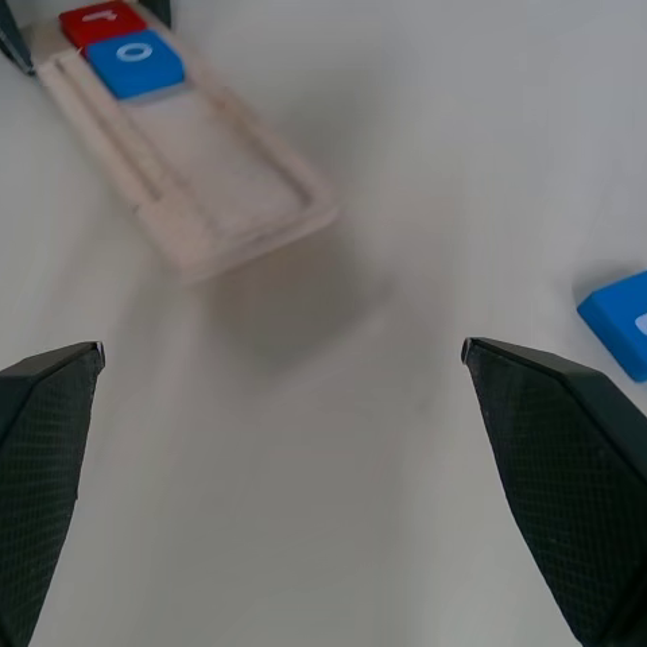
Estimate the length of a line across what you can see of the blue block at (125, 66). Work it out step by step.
Real size ≈ 3.4 cm
Endpoints: (99, 74), (174, 52)
Size in pixels = √((174 - 99)² + (74 - 52)²) = 78 px
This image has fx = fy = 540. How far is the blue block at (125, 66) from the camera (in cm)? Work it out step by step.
Depth = focal length · real size / size in pixels = 540 · 3.4 / 78 = 23.5 cm
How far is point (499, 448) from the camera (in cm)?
9.1
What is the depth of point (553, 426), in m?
0.07
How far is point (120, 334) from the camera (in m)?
0.17
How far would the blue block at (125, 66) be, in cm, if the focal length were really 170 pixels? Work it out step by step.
Depth = focal length · real size / size in pixels = 170 · 3.4 / 78 = 7.4 cm
